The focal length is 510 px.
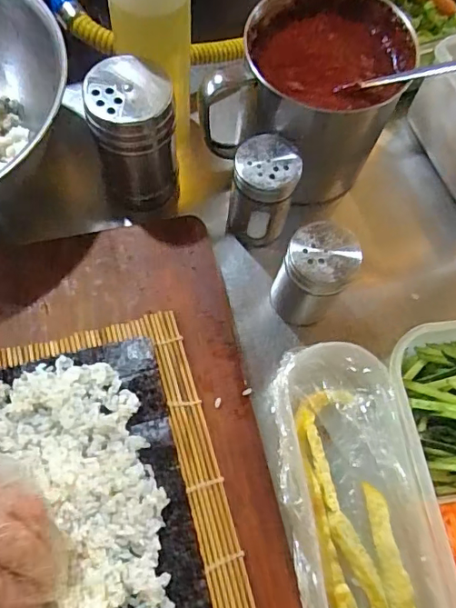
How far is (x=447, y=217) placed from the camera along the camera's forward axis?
1.534ft

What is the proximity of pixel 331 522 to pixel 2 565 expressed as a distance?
0.20m

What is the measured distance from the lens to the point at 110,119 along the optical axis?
13.27 inches

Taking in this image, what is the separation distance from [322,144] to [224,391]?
0.20m

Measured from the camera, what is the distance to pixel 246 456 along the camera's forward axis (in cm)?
34.0

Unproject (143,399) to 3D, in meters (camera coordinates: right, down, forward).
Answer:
(-0.058, 0.064, 0.345)

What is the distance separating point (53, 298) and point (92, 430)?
0.10 m

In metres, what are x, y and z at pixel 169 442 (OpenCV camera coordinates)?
(-0.039, 0.091, 0.337)

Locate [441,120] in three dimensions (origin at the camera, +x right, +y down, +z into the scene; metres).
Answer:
(0.179, -0.155, 0.440)

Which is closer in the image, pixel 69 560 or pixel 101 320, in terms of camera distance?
pixel 69 560

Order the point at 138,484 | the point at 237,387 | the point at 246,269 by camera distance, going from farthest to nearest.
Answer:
the point at 246,269, the point at 237,387, the point at 138,484

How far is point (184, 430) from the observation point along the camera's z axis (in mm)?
342

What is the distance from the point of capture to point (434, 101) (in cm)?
44.5

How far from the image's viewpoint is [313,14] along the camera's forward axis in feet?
1.24

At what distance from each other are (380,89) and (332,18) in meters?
0.07

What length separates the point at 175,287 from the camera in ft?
1.25

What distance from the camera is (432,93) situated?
1.466ft

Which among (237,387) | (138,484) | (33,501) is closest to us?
(33,501)

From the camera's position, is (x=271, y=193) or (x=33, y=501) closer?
(x=33, y=501)

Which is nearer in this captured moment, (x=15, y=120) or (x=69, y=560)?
(x=69, y=560)

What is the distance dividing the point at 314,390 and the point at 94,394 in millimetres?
154

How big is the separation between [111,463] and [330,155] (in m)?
0.27

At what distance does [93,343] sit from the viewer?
0.36 meters
